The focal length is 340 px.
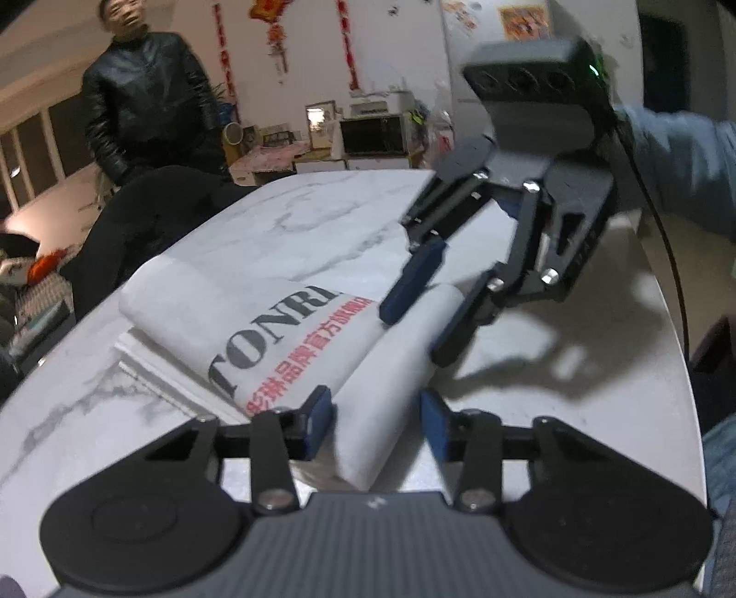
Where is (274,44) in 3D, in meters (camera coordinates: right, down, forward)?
(-0.849, -2.287, 2.117)

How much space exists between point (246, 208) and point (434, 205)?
0.394 m

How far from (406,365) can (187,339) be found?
138 millimetres

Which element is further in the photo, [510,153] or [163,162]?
[163,162]

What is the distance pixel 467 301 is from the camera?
160 millimetres

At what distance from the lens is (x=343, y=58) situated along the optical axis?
2022 mm

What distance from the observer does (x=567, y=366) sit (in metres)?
0.181

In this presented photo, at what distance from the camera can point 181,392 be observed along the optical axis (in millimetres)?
195

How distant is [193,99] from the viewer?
94.7cm

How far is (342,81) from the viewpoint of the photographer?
7.068 ft

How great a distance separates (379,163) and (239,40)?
195.3 centimetres

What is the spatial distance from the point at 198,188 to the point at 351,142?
5.140 ft

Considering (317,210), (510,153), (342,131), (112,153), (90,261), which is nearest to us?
(510,153)

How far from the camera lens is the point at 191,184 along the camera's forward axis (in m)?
0.836

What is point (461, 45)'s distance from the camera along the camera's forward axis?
1.282 metres

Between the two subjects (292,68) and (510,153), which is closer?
(510,153)

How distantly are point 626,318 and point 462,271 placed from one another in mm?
139

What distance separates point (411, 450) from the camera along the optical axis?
0.529ft

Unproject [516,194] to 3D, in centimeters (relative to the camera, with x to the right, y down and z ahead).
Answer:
(7.7, -6.7, 16.8)

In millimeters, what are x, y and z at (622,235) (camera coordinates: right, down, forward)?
(273, -90, 300)

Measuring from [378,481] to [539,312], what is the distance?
0.159 metres

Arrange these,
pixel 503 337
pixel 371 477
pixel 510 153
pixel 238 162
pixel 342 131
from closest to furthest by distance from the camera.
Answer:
1. pixel 371 477
2. pixel 510 153
3. pixel 503 337
4. pixel 342 131
5. pixel 238 162
